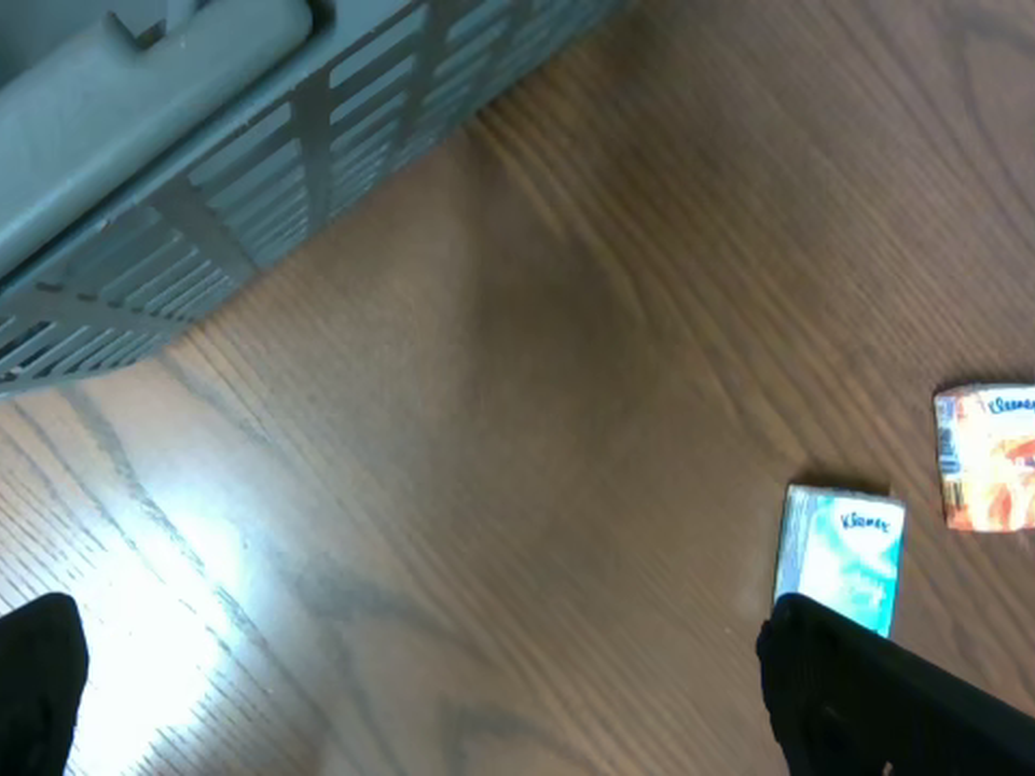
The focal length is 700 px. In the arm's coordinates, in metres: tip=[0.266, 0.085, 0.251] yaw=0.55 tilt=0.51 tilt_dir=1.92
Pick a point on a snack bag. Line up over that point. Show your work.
Snack bag: at (999, 419)
Going straight down, the gripper lands at: (356, 478)
Offset right in the picture ≈ 0.326 m
Offset up in the picture ≈ 0.034 m
Picture right, in the arm's axes = (cos(yaw), sin(yaw)) = (cos(0.55), sin(0.55)) = (0.853, 0.523)
Picture up, in the arm's axes = (-sin(yaw), cos(yaw)) = (-0.523, 0.853)
Move = offset right · picture right + offset up · picture up = 0.326 · (0.853, 0.523) + 0.034 · (-0.523, 0.853) = (0.260, 0.200) m
New position = tip + move = (0.266, 0.085) + (0.260, 0.200) = (0.526, 0.285) m
Distance to move = √(0.260² + 0.200²) = 0.328 m
Already lined up (within 0.02 m)? 0.328 ≥ 0.02, so no
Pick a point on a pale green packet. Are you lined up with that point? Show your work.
Pale green packet: at (839, 527)
Going straight down, the gripper lands at: (356, 478)
Offset right in the picture ≈ 0.237 m
Offset up in the picture ≈ -0.021 m
Picture right, in the arm's axes = (cos(yaw), sin(yaw)) = (cos(0.55), sin(0.55)) = (0.853, 0.523)
Picture up, in the arm's axes = (-sin(yaw), cos(yaw)) = (-0.523, 0.853)
Move = offset right · picture right + offset up · picture up = 0.237 · (0.853, 0.523) + (-0.021) · (-0.523, 0.853) = (0.213, 0.106) m
New position = tip + move = (0.266, 0.085) + (0.213, 0.106) = (0.479, 0.191) m
Distance to move = √(0.213² + 0.106²) = 0.238 m
Lined up (within 0.02 m)? 0.238 ≥ 0.02, so no
